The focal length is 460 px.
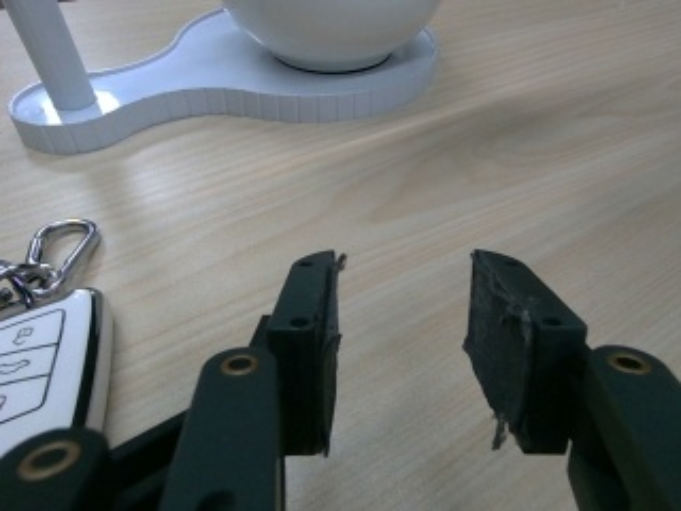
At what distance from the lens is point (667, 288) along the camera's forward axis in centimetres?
17.0

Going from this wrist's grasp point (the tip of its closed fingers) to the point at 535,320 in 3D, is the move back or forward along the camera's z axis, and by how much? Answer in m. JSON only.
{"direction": "back", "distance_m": 0.041}

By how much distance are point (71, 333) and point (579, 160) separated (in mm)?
233

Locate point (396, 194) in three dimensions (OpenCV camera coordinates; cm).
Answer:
(2.6, -2.7, 20.8)

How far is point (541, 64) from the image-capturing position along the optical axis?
312mm

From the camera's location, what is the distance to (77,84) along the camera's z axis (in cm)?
23.1

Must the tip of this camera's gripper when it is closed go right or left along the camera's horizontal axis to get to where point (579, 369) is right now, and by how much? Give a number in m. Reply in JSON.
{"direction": "right", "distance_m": 0.021}

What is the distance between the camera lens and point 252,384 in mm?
66

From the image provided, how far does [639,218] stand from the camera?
19.9 cm

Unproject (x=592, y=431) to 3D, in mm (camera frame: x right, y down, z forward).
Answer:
(37, 26, 65)

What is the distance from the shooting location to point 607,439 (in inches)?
2.26

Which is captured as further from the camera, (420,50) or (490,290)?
(420,50)

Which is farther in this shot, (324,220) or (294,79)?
(294,79)

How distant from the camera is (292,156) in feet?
0.76

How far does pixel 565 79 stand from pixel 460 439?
263 millimetres

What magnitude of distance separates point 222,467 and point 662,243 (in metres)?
0.20

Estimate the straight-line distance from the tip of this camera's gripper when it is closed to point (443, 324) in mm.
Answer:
53

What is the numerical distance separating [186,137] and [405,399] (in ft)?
0.58

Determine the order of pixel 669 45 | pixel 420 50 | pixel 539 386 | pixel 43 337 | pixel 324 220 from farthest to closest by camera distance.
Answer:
pixel 669 45 → pixel 420 50 → pixel 324 220 → pixel 43 337 → pixel 539 386

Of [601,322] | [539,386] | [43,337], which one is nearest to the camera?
[539,386]

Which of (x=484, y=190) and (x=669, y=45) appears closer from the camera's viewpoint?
(x=484, y=190)

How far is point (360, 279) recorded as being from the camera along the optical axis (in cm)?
17.4

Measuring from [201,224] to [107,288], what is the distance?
0.143ft

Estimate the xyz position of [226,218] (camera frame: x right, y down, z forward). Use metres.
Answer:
(-0.048, -0.016, 0.199)

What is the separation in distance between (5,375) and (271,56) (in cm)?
22.1

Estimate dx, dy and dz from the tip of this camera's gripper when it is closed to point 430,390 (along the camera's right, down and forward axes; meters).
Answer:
(0.012, 0.034, 0.029)

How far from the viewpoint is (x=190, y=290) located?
0.559 feet
